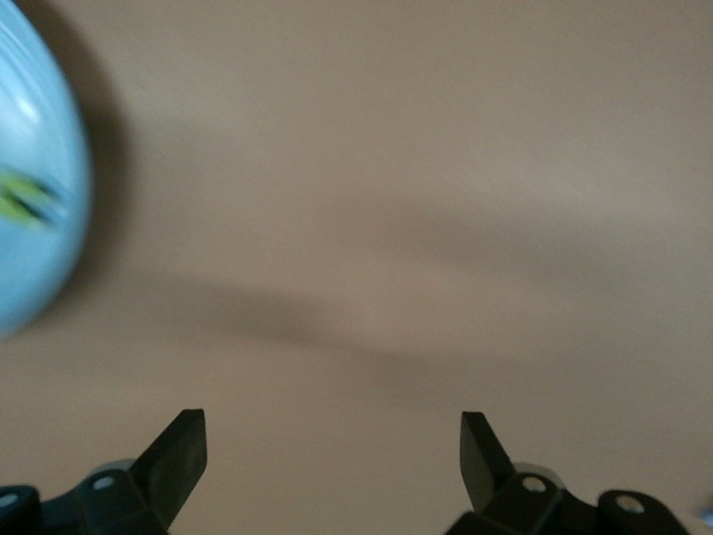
Gripper-to-blue plate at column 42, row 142 alignment offset, please. Report lengths in inches. -> left 5.9 inches, then up 4.8 inches
What distance along the pointing axis separates the jaws from the blue plate in inches? -> 2.4 inches
